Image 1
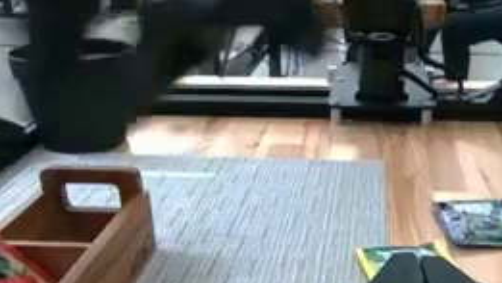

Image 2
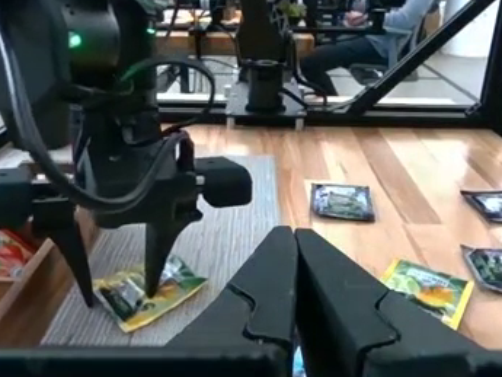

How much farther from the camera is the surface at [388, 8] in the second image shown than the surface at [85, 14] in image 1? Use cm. 150.5 centimeters
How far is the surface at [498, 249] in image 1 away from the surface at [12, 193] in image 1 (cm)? About 42.0 centimeters
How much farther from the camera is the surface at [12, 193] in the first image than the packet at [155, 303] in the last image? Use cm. 23.6 centimeters
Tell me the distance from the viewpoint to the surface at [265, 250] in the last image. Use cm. About 9.1 centimeters
